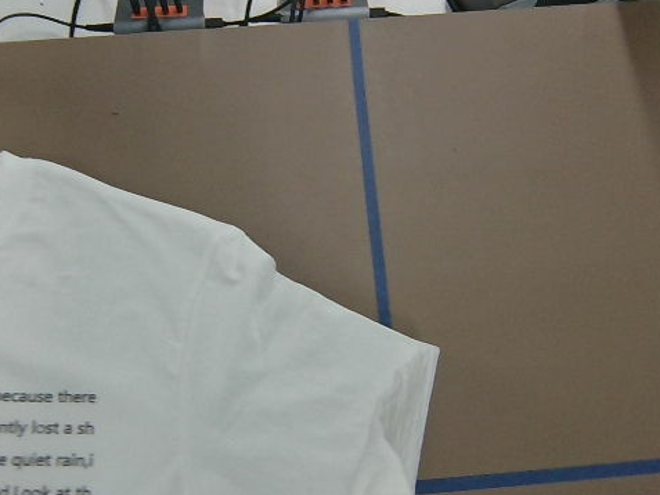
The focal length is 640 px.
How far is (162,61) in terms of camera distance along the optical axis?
0.561 meters

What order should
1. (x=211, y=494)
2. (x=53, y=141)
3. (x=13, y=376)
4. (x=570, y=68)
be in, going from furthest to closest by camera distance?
1. (x=570, y=68)
2. (x=53, y=141)
3. (x=13, y=376)
4. (x=211, y=494)

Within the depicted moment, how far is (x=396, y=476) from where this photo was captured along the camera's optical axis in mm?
208

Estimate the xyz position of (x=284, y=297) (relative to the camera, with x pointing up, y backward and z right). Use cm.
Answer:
(-3.9, -49.6, -3.6)

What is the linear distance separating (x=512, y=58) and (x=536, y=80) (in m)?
0.029

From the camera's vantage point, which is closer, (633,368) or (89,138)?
(633,368)

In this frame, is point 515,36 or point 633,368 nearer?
point 633,368

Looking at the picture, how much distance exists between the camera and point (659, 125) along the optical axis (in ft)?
1.840

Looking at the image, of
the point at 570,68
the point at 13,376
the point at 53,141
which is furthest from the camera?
the point at 570,68

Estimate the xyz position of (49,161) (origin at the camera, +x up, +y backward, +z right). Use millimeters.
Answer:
(73, -532, -238)

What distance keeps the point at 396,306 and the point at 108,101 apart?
303 mm

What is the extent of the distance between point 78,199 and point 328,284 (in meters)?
0.219

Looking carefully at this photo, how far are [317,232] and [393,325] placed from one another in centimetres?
9.6

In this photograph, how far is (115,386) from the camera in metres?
0.482

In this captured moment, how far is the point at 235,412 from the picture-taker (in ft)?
1.544

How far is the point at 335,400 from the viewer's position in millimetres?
463

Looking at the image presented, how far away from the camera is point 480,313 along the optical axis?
510mm

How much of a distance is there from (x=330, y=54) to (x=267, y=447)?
0.338m

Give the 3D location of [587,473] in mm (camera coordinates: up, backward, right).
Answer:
(-166, -480, 188)

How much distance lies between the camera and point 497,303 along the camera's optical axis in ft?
1.682

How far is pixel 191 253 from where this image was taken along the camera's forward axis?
513 mm

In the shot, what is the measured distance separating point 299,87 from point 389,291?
19.6cm

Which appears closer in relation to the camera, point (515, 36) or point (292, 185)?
point (292, 185)
